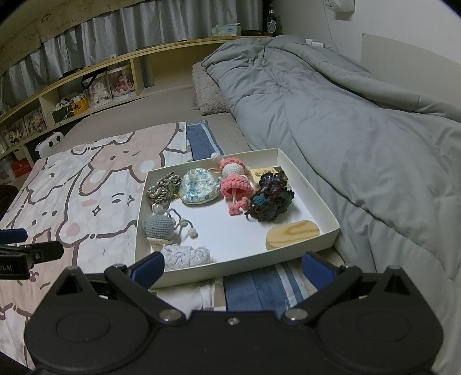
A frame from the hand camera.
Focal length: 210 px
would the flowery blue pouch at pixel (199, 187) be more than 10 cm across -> No
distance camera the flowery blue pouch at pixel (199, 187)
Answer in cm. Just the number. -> 43.4
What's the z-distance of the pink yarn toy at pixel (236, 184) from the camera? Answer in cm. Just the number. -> 40.6
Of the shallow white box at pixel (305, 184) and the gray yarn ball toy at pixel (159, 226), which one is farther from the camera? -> shallow white box
